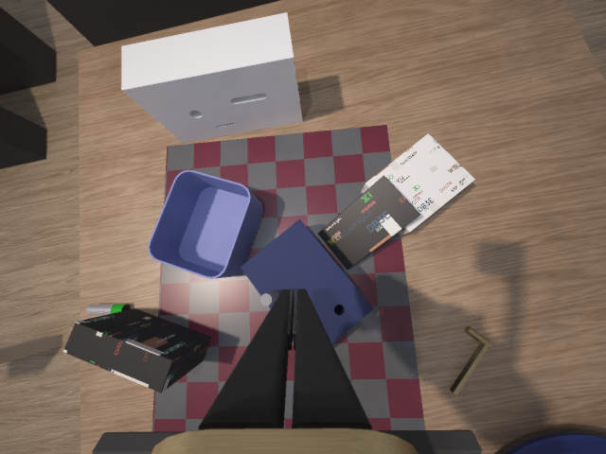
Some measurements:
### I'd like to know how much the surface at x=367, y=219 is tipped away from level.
23 degrees.

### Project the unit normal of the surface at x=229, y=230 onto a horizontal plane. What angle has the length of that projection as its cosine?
90 degrees.

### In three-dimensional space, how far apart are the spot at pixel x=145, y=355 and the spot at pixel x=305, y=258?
18.2 cm.

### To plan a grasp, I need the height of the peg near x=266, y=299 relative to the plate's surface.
3.8 cm.

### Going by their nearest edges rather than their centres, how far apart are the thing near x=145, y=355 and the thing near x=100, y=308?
0.5 cm.

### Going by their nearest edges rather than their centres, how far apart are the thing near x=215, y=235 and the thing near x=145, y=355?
7.8 cm.

